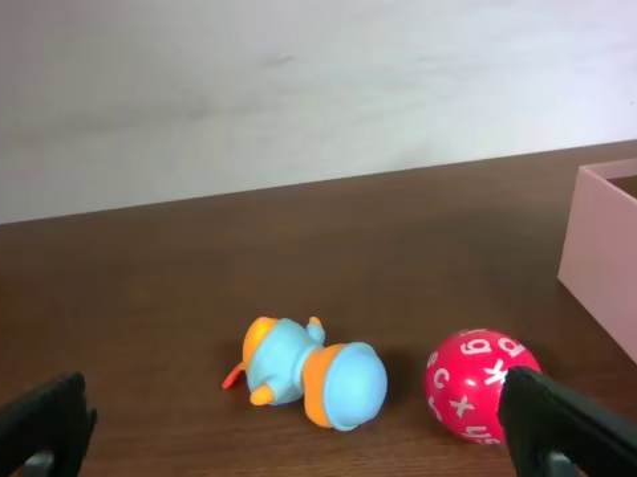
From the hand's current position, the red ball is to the right.
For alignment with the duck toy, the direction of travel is right.
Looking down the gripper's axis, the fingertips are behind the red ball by 109 millimetres.
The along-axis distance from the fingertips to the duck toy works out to 123 millimetres.
